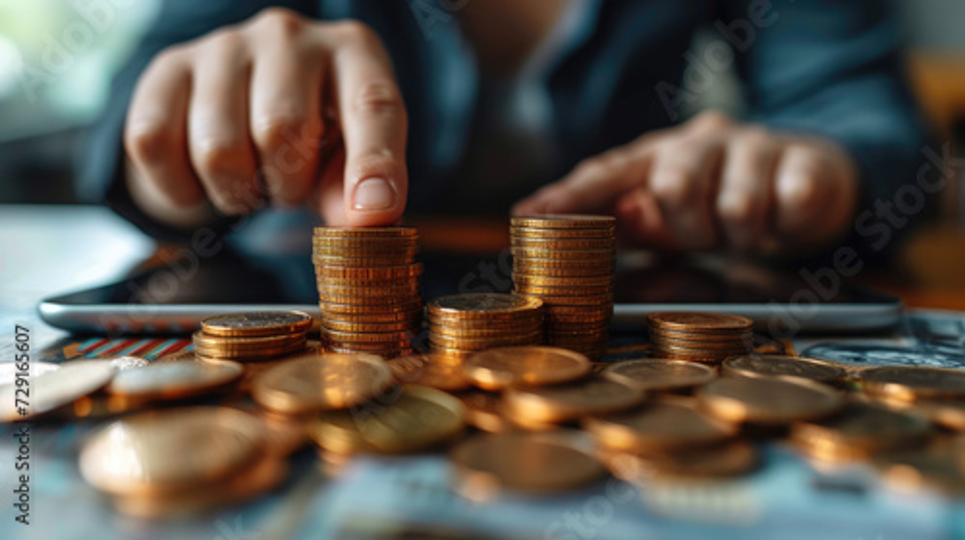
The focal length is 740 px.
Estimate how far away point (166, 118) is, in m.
0.188
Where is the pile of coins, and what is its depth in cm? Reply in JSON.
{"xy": [568, 276], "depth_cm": 14.6}
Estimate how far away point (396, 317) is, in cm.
14.5
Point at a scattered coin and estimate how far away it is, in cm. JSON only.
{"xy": [392, 423], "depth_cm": 11.2}
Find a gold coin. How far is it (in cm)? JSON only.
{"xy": [170, 450], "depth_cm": 10.0}
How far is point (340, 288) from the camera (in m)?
0.143
